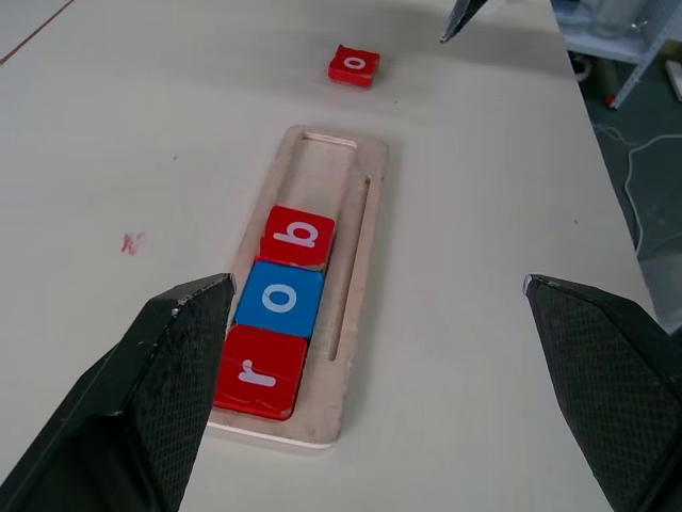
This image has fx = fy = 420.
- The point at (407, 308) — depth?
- Approximately 7 inches
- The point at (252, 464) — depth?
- Approximately 6 inches
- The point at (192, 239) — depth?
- Approximately 8 inches
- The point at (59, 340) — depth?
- Approximately 6 inches
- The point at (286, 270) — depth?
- Approximately 7 inches
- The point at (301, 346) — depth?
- Approximately 6 inches
